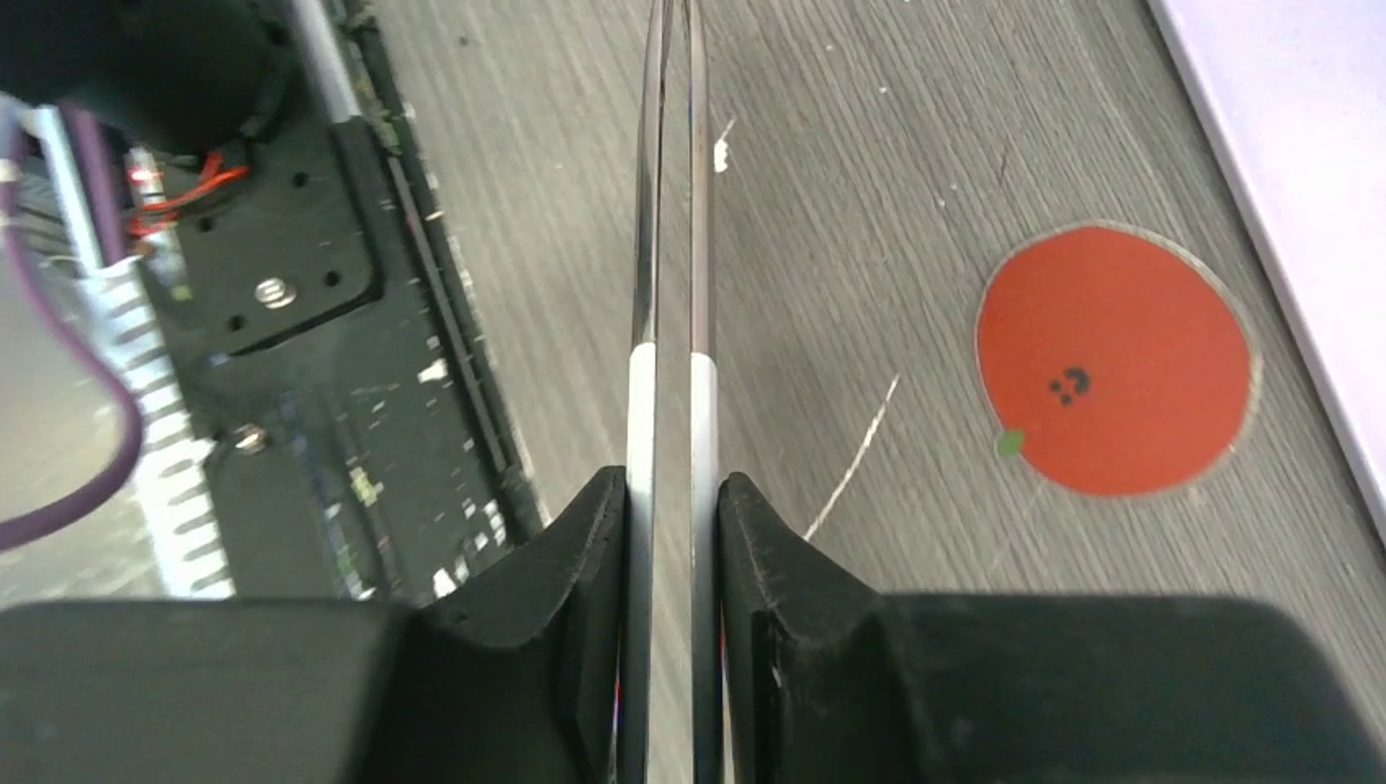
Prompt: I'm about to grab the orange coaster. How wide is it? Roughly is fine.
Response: About 78 mm across.

